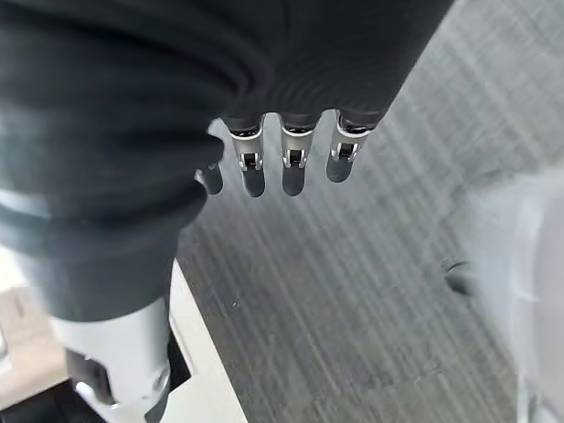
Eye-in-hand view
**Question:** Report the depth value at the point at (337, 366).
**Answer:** Its depth is about 0.688 m.

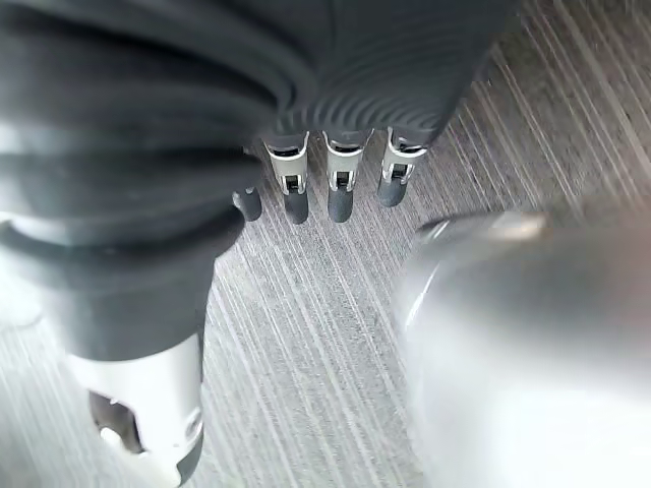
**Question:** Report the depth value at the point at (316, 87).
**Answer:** Its depth is about 0.076 m.

